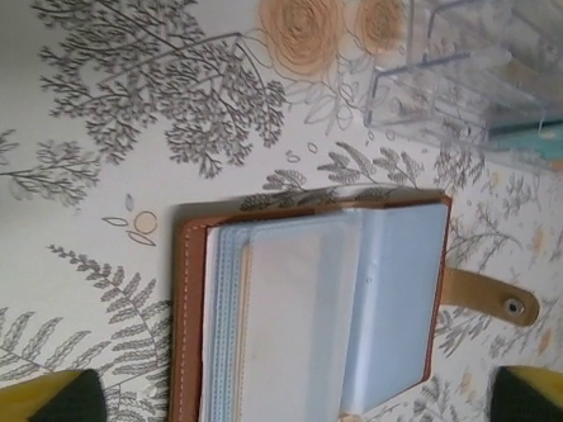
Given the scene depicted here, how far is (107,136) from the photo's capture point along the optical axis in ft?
0.459

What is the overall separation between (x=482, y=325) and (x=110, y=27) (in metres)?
0.288

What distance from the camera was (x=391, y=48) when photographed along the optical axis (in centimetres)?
21.0

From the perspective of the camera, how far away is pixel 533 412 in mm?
74

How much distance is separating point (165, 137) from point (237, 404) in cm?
9.7

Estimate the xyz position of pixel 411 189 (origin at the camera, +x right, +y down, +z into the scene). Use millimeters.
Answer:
(63, -11, 240)

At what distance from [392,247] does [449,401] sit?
15.2 cm

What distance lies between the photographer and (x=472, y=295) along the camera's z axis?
0.267m

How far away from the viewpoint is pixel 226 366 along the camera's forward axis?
17.0cm

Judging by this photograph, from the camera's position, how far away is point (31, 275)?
0.134m

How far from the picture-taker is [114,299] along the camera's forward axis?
0.151 metres

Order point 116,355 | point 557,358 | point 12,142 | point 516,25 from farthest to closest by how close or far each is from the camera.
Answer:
point 557,358 > point 516,25 > point 116,355 > point 12,142

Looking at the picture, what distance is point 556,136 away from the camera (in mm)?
261

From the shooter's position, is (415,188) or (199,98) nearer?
(199,98)

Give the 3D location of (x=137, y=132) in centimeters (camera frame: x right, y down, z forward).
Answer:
(-4.2, -2.3, 14.5)

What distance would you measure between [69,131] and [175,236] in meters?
0.046

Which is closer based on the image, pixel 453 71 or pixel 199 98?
pixel 199 98

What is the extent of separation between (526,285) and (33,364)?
0.333 metres

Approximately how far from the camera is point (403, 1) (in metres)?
0.209

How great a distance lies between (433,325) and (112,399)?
0.169 m

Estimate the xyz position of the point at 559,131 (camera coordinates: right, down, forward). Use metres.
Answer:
(0.144, -0.041, 0.252)

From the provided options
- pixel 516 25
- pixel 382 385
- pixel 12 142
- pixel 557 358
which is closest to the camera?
pixel 12 142

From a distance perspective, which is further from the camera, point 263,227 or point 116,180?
point 263,227
